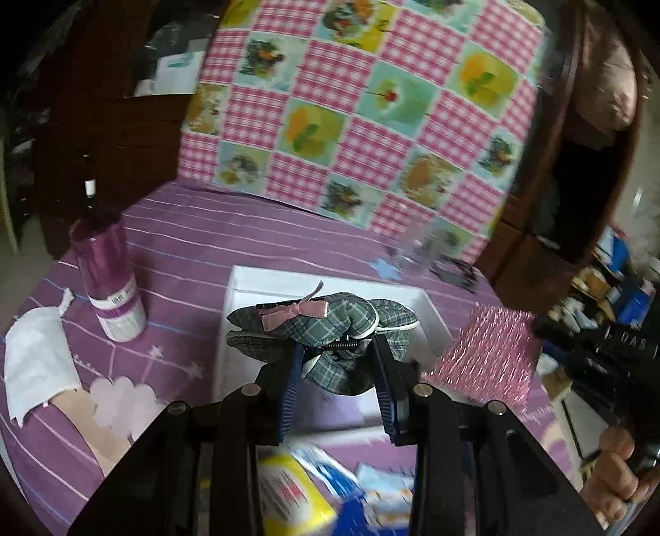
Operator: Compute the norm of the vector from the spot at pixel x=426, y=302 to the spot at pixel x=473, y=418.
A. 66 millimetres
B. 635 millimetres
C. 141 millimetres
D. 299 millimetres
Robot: D
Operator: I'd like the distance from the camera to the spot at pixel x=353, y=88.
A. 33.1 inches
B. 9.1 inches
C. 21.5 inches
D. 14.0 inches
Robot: D
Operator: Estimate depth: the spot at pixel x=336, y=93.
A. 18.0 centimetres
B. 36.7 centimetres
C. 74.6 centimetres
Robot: B
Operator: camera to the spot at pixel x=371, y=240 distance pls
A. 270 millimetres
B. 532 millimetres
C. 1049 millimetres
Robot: B
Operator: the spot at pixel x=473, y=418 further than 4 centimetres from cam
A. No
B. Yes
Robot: B
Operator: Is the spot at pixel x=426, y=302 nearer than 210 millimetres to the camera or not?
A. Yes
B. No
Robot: B
